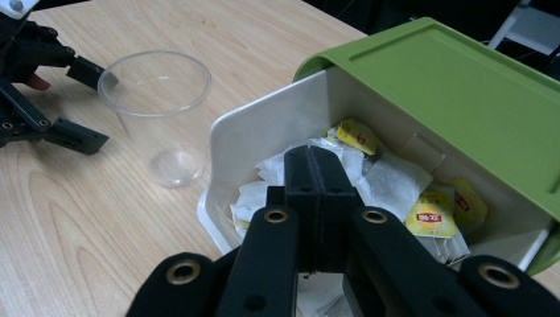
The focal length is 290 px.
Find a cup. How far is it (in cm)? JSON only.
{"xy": [155, 85], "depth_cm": 22.2}
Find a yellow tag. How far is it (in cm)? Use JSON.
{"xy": [428, 222], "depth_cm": 18.0}
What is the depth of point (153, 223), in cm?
22.3
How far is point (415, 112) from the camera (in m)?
0.14
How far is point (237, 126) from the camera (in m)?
0.16
